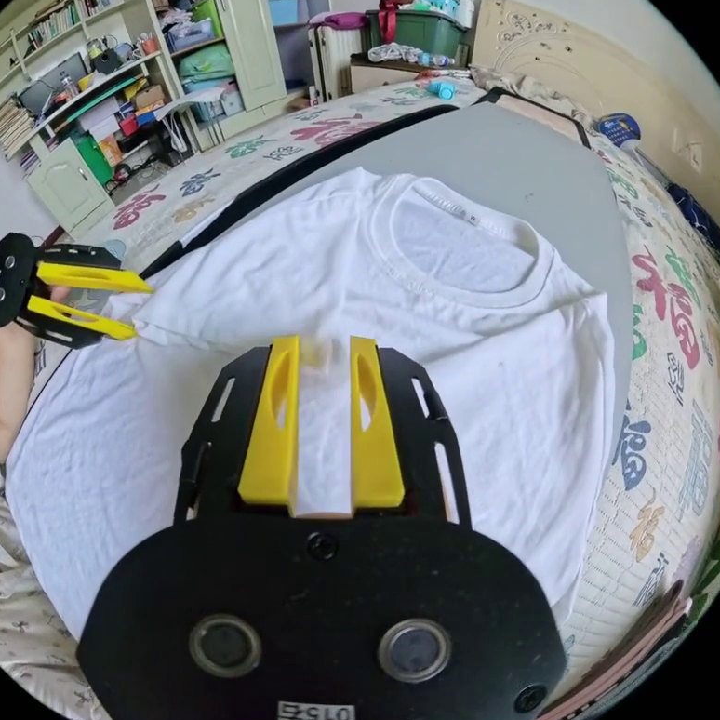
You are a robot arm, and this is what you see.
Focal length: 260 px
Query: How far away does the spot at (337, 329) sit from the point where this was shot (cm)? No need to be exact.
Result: 21 cm
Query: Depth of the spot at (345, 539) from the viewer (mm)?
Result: 48 mm
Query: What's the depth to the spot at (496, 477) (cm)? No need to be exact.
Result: 16 cm
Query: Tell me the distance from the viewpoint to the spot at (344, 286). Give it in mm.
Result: 227 mm
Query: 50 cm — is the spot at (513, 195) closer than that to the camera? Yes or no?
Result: yes
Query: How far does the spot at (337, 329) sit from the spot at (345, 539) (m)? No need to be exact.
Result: 0.17 m
